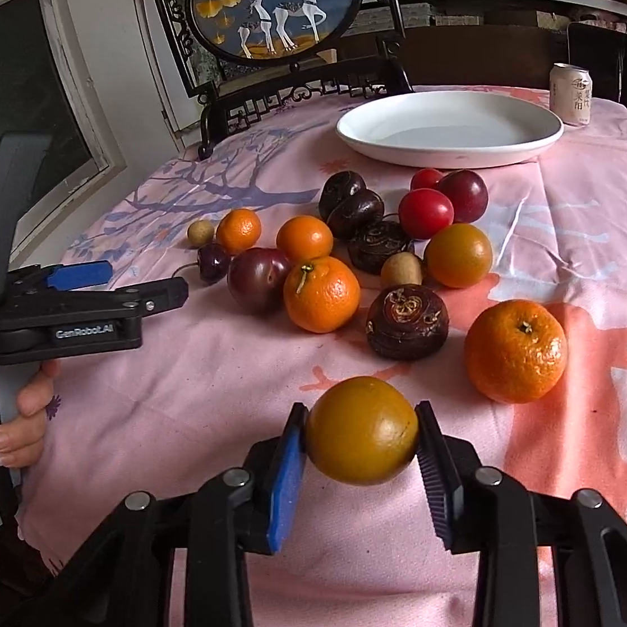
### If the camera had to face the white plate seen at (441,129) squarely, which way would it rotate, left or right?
right

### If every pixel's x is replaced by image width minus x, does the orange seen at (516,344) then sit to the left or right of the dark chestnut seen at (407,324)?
left

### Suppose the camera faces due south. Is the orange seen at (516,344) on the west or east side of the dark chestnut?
west

